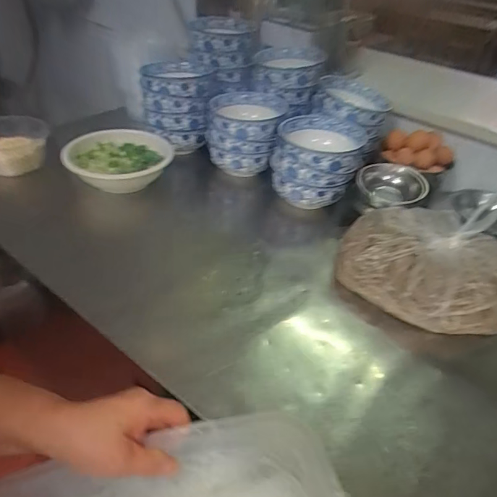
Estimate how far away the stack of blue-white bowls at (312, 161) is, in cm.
79.0
